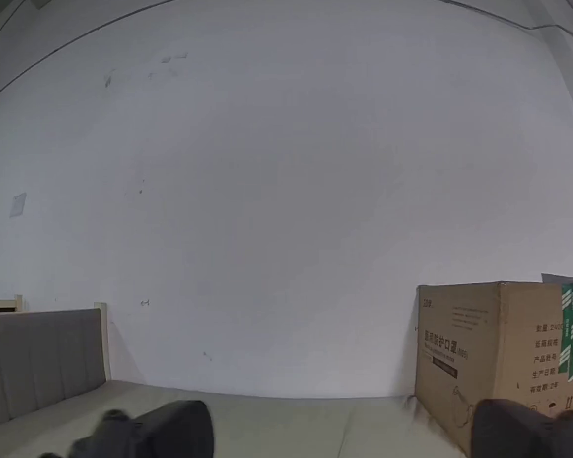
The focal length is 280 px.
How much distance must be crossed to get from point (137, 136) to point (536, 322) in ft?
6.303

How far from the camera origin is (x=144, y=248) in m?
1.283

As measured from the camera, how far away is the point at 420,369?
0.967 meters

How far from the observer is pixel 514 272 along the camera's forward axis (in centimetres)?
105.7

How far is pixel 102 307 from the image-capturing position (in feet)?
3.999

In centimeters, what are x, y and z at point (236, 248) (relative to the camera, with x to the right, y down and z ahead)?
(-22.0, 8.1, 122.9)

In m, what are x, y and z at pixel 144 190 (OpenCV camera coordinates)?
(-0.735, -0.218, 1.354)

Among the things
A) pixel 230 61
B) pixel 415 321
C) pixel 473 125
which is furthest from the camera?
pixel 230 61

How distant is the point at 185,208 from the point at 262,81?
789 mm

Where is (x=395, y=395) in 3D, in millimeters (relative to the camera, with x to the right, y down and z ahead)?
(459, 722, 999)

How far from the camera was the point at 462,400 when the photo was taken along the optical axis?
1.901ft

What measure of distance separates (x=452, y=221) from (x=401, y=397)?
33.12 inches

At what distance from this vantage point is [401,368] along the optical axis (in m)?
1.029

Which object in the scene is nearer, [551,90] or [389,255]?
[389,255]

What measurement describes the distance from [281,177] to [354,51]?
35.93 inches

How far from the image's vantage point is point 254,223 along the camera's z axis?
49.04 inches

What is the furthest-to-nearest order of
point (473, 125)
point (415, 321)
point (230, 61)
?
point (230, 61)
point (473, 125)
point (415, 321)

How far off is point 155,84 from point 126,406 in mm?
1706

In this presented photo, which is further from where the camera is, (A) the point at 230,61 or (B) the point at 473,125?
(A) the point at 230,61

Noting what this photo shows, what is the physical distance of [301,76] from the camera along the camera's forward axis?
55.66 inches

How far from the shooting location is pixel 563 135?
3.952 ft

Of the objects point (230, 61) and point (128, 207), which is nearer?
point (128, 207)

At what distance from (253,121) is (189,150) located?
13.67 inches
